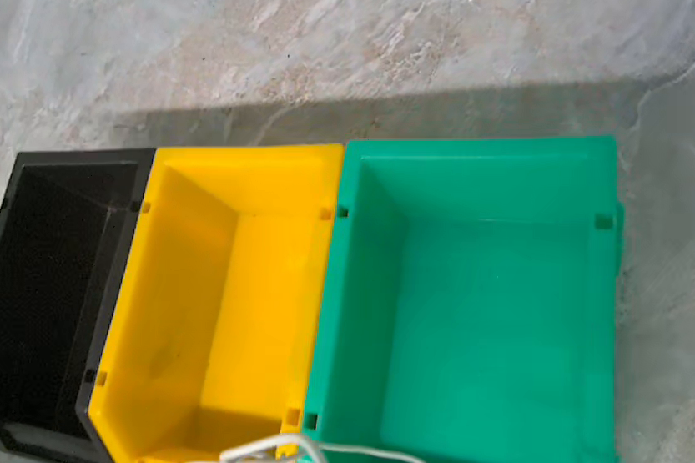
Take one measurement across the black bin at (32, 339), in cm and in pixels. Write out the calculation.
True size: about 18.3 cm
Opposite edges: (34, 457), (59, 153)
Size in the image = sqrt((59 - 34)^2 + (457 - 153)^2) = 305 px
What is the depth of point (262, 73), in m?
0.42
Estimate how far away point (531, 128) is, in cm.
32.5
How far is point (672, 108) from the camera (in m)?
0.30
